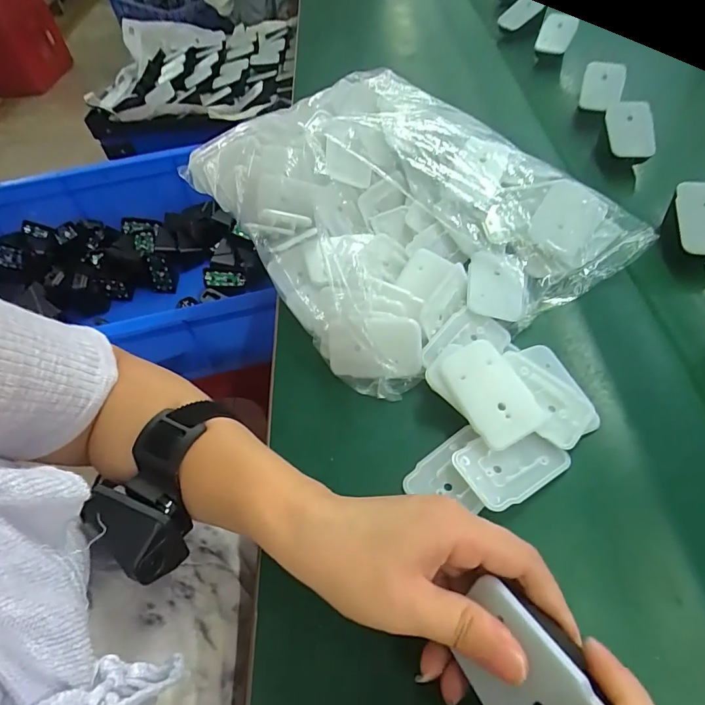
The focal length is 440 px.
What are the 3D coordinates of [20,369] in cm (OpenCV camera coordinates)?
(-16.7, 0.9, 22.0)

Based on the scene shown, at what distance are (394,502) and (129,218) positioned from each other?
75.3 cm

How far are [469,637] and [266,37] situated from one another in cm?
109.6

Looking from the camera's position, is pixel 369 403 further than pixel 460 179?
No

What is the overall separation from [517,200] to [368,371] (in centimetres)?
18.6

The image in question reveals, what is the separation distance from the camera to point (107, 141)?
0.88 metres

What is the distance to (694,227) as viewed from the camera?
1.129 feet

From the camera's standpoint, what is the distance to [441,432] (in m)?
0.30

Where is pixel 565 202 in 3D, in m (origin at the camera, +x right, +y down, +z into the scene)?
(0.171, -0.120, 0.349)

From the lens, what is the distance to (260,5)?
1063mm

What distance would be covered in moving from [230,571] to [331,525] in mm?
164

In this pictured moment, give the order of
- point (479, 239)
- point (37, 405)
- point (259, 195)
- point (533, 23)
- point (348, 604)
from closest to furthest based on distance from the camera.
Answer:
point (348, 604) → point (37, 405) → point (479, 239) → point (259, 195) → point (533, 23)

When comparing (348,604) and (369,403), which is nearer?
(348,604)

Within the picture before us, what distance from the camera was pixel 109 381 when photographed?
0.888ft

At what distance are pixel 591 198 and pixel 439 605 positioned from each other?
322mm

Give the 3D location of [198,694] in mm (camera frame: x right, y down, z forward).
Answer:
(-87, 193, 246)

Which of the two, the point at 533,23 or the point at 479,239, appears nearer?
the point at 479,239

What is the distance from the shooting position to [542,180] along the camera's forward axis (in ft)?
1.17

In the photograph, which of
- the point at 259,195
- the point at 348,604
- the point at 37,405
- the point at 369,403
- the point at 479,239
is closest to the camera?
the point at 348,604

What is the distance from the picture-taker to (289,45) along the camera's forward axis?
0.86m

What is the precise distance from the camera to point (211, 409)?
0.27 metres

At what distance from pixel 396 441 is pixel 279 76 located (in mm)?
838

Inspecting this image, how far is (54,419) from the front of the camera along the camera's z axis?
24.2 centimetres
